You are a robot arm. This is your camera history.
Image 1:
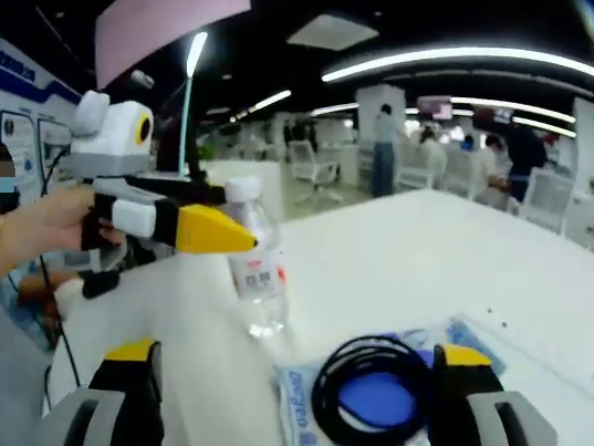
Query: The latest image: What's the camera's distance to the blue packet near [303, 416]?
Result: Somewhere near 13.9 cm.
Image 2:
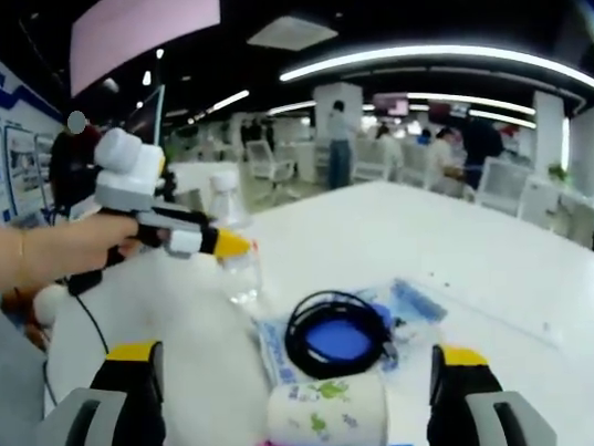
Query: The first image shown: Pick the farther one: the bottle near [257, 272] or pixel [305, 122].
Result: Pixel [305, 122] sits farther back.
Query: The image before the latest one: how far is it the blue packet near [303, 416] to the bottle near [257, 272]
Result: The distance is about 13.5 cm.
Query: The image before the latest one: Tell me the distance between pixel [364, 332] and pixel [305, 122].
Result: It comes to 567.0 cm.
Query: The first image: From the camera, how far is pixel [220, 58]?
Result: 327.0 cm, roughly.
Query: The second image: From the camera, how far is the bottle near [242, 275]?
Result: It's 28.5 cm away.
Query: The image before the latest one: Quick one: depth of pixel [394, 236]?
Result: 47.2 cm from the camera.
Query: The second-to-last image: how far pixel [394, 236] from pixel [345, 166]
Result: About 390.9 cm apart.
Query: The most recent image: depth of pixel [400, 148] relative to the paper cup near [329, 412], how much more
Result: That's about 238.0 cm.
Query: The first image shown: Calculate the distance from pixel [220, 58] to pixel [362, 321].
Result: I get 454.6 cm.
